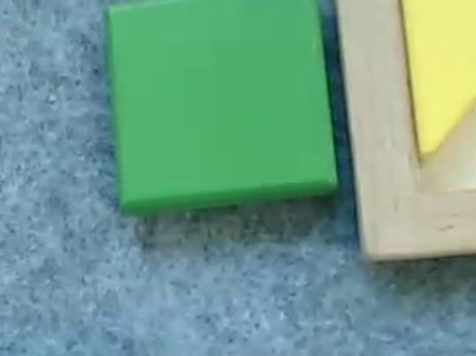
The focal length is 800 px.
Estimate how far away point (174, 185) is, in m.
0.12
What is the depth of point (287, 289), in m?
0.13
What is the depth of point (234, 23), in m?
0.12
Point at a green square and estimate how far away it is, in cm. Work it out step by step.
Pixel: (216, 73)
Endpoints: (113, 107), (326, 84)
Apparent size = √((326 − 113)² + (107 − 84)²) = 214 px
True size ≈ 3.3 cm
Depth = focal length × true size ÷ apparent size = 800 × 3.3 ÷ 214 = 12.3 cm
